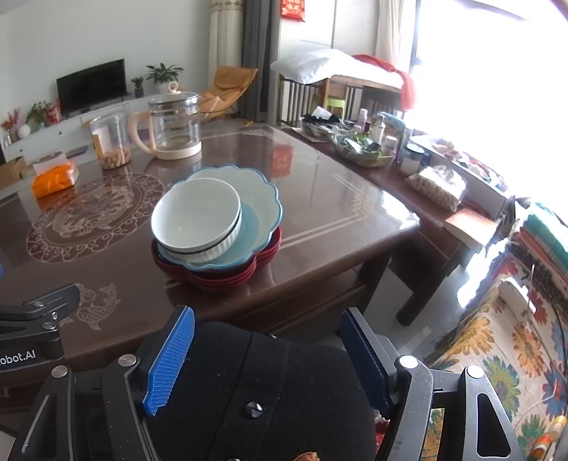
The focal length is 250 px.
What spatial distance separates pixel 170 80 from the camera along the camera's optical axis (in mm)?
2347

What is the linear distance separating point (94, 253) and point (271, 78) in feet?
8.72

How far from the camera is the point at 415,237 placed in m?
0.68

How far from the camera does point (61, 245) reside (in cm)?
34.3

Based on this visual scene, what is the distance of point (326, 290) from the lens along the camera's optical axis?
549mm

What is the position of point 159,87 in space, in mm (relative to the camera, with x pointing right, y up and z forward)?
(-1409, 1711, 2330)

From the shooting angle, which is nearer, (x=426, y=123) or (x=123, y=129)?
(x=123, y=129)

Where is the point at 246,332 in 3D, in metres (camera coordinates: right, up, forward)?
(-0.041, -0.116, 0.266)

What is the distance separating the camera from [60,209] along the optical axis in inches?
16.87

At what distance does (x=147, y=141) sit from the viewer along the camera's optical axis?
0.61 m

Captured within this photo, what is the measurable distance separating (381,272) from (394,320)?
1.332ft

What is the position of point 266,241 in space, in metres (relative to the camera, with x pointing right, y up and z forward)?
(-0.020, -0.013, 0.290)

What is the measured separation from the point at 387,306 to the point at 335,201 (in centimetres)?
62.0

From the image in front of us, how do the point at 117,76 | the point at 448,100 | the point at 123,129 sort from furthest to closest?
the point at 448,100 → the point at 117,76 → the point at 123,129

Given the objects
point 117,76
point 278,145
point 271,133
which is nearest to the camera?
point 278,145

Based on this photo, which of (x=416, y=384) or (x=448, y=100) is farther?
(x=448, y=100)

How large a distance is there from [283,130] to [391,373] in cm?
119.4

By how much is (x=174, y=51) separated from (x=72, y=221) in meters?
2.88

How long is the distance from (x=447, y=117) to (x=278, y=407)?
3229mm

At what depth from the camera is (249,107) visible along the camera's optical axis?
2.60 meters

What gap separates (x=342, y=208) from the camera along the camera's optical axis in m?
0.51

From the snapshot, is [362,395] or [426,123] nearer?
[362,395]

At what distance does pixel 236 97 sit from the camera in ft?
6.84
